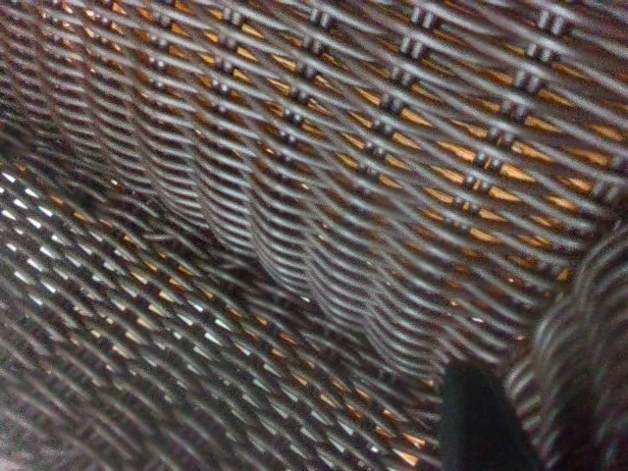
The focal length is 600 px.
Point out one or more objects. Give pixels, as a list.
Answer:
- dark weave (294, 195)

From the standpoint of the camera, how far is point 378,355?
217 millimetres
